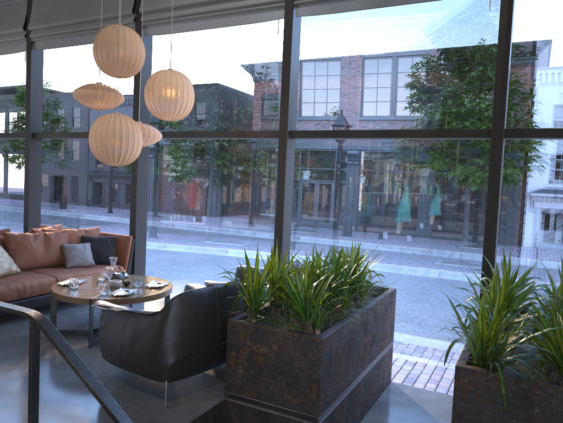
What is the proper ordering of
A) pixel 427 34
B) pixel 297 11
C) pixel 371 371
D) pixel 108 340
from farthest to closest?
pixel 297 11 > pixel 427 34 > pixel 371 371 > pixel 108 340

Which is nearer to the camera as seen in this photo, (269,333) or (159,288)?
(269,333)

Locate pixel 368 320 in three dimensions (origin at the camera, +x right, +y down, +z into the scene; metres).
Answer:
(0.69, 0.86, 3.85)

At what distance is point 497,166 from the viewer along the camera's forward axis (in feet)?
13.7

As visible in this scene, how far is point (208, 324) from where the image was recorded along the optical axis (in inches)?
131

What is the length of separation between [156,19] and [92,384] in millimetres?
4921

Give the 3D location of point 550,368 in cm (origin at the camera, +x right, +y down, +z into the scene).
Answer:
(163, 95, 295)

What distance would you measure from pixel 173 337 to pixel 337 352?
1082 millimetres

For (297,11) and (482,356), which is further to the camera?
(297,11)

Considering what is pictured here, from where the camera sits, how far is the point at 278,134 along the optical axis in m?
5.20

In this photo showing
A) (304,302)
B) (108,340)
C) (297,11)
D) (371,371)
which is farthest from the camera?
(297,11)

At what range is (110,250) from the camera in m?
5.94

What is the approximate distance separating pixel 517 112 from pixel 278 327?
57.7ft

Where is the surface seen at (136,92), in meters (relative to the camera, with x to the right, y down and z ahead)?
(-1.80, -1.47, 6.03)

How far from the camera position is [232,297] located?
140 inches

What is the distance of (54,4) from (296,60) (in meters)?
3.80

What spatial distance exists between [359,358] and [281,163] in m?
2.24

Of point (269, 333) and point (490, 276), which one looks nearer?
point (269, 333)

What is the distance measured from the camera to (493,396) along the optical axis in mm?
2558

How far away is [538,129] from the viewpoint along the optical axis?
408 cm

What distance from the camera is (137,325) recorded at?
3.24 m

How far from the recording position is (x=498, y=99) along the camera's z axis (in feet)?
13.7

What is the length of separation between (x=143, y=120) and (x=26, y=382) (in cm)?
355
